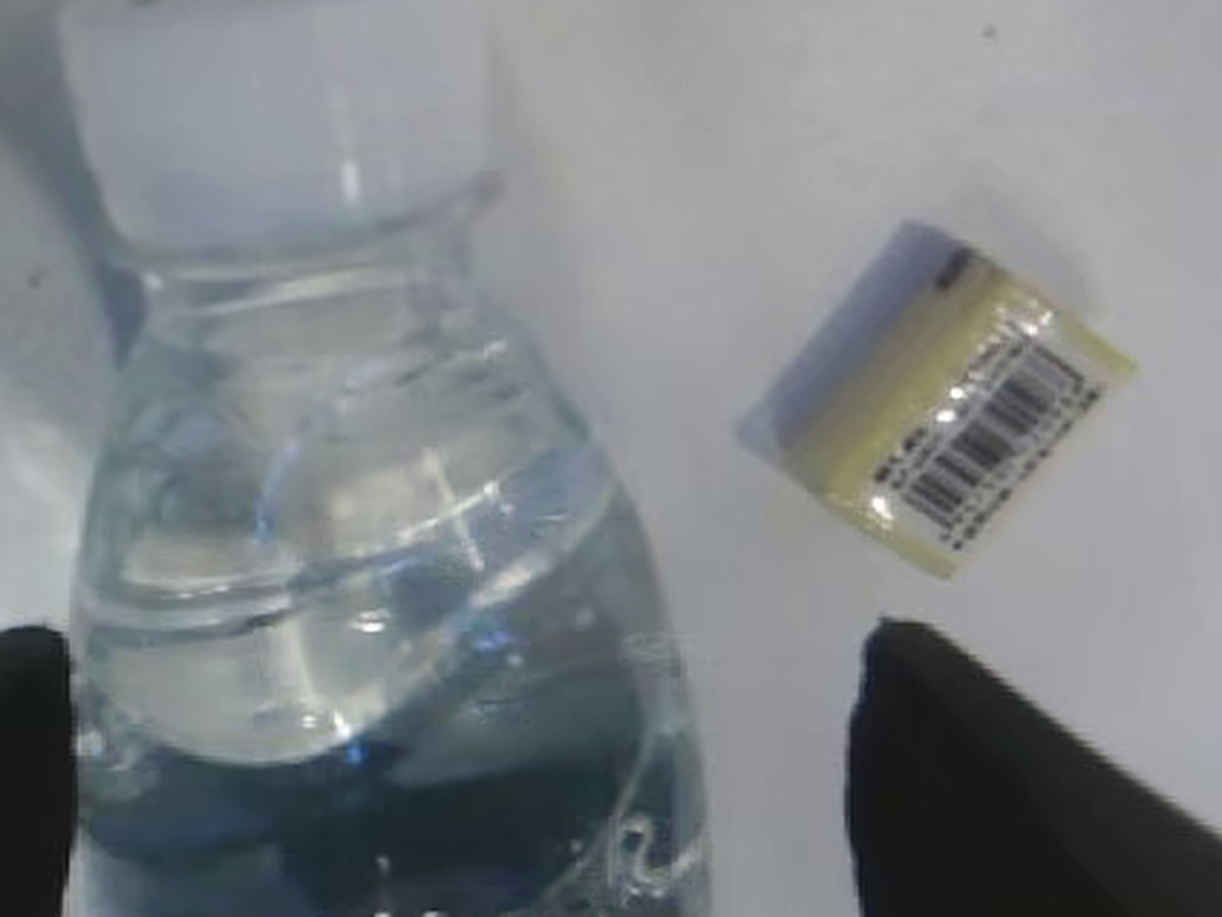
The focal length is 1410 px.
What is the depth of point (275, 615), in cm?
11.3
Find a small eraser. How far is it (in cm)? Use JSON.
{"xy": [935, 436], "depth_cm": 15.3}
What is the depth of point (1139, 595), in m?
0.18
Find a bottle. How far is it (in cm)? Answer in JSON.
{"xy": [396, 831], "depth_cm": 11.5}
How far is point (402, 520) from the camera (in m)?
0.12
